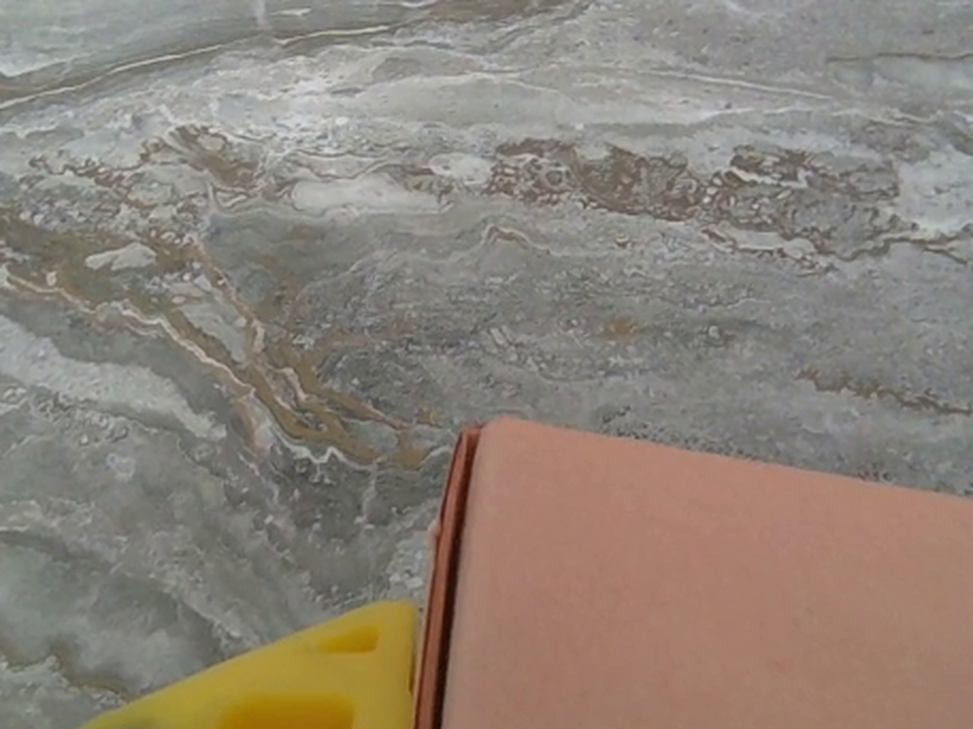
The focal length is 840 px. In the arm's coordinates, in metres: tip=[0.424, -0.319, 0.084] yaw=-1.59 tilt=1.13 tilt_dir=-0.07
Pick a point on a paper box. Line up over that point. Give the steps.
Paper box: at (754, 655)
Going straight down, the gripper lands at: (435, 650)
Error right in the image ≈ 0.020 m
Error up in the image ≈ -0.012 m
Image right, in the arm's axes = (cos(yaw), sin(yaw)) = (cos(-1.59), sin(-1.59)) = (-0.019, -1.000)
Image up, in the arm's axes = (-sin(yaw), cos(yaw)) = (1.000, -0.019)
Move = error right * image right + error up * image up = 0.020 * (-0.019, -1.000) + (-0.012) * (1.000, -0.019) = (-0.012, -0.020) m
Target = tip + move = (0.424, -0.319) + (-0.012, -0.020) = (0.412, -0.339) m
Length of the move = sqrt((-0.012)^2 + (-0.020)^2) = 0.023 m
Lined up before moving (within 0.02 m)? 0.023 >= 0.02, so no
